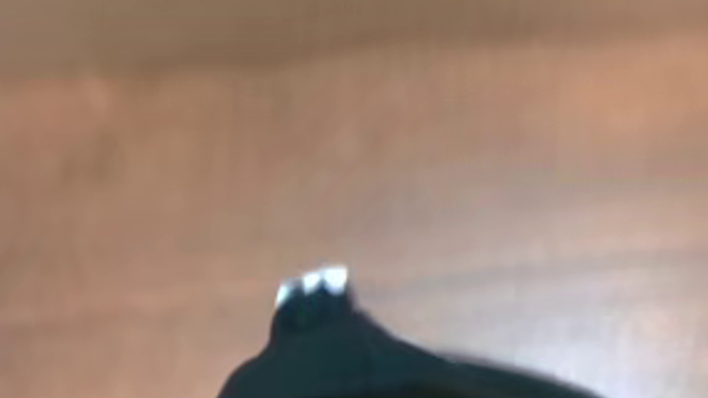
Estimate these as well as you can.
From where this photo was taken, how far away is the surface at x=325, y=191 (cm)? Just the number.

48.9

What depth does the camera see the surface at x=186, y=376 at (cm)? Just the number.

44.9

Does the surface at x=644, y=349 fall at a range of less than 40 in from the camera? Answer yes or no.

Yes

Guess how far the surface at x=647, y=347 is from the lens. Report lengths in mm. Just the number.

430

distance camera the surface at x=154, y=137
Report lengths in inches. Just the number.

20.3

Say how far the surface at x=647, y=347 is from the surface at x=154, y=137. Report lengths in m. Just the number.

0.321

